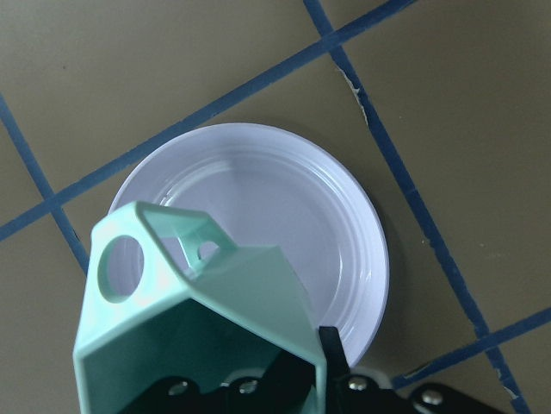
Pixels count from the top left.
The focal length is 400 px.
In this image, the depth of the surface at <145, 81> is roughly 29.1 centimetres.
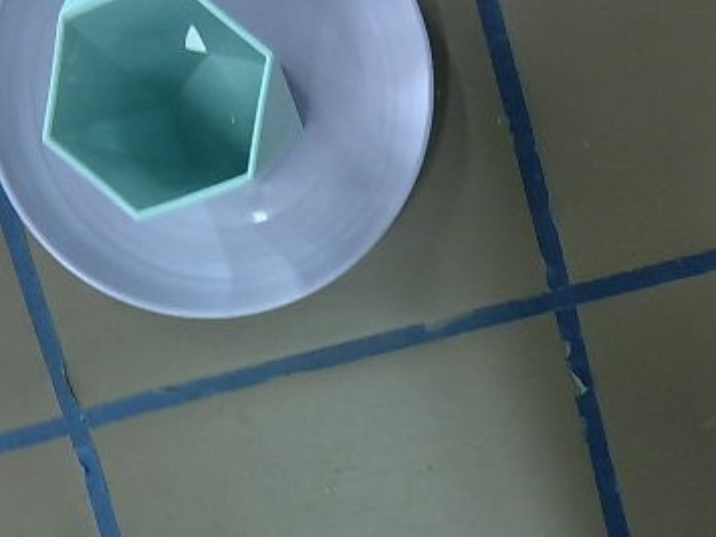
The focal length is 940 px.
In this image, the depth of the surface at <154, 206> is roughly 34.2 centimetres.
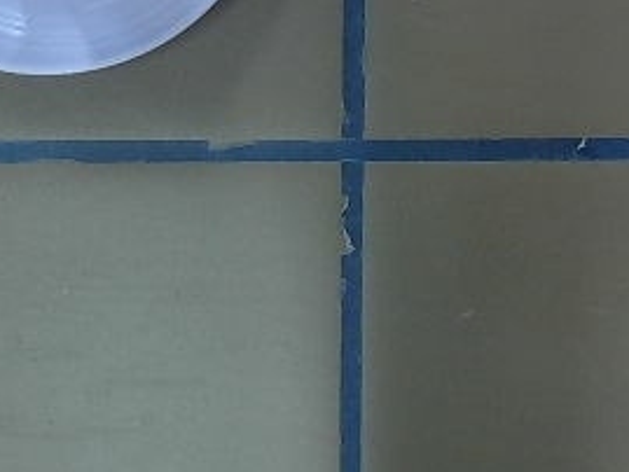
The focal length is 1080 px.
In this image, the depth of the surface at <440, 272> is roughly 49.1 centimetres.
